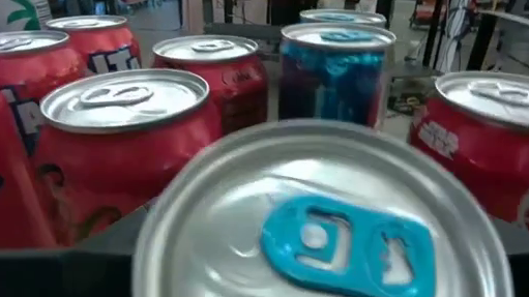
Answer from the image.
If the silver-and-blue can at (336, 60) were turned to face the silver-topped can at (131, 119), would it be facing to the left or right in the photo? left
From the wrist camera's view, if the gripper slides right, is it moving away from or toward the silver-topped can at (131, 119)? away from
